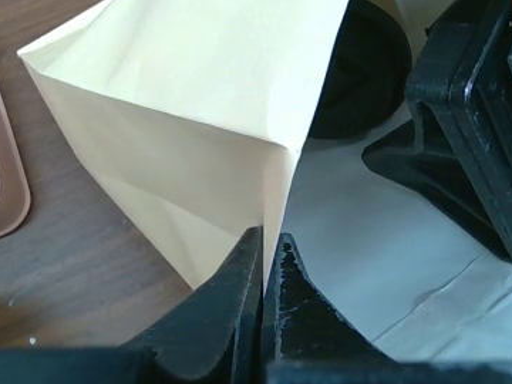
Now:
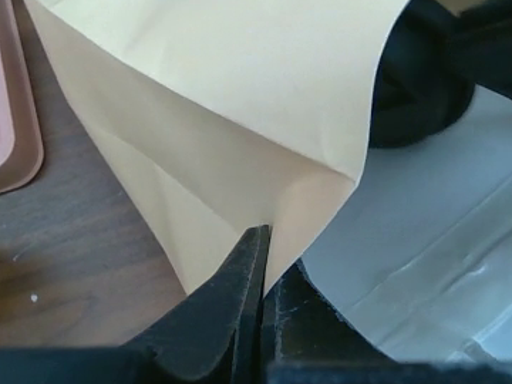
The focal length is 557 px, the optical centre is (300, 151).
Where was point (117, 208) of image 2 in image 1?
[107, 243]
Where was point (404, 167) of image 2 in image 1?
hidden
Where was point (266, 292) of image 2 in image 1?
on the gripper
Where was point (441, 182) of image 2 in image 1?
hidden
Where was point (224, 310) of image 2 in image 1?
on the gripper
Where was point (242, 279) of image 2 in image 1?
on the gripper
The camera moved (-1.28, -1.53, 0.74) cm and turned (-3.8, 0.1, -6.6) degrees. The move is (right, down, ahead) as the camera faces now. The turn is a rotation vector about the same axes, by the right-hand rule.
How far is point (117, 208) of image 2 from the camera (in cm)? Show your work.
Match in image 1: (107, 243)
Lens distortion: small
Corrected for the turn = (107, 243) rotated by (3.8, -0.1, 6.6) degrees = (100, 183)
Shift in y = 183 − 208 = -25 px
Pixels from centre = 183 − 151 = 32 px
Depth = (focal length × move down − pixels from centre × move ahead) / shift = (557 × (-1.53) − 32 × 0.74) / (-25) = (-852.21 − 23.68) / (-25) = -875.89 / (-25) = 35.0 cm
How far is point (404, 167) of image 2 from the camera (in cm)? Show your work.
Match in image 1: hidden, so can't triangulate
Estimated depth ≈ 37.4 cm
